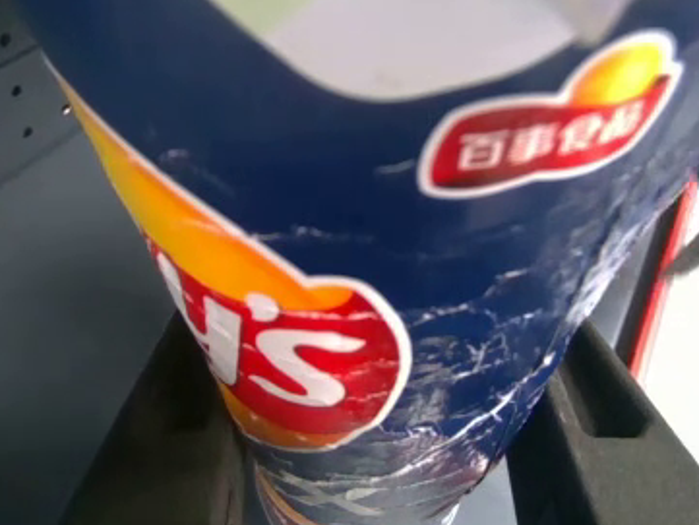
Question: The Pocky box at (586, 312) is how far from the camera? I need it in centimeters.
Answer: I can't find the Pocky box in this picture.

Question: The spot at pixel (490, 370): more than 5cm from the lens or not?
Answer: Yes.

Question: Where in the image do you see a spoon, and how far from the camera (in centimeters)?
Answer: This photo doesn't show any spoon.

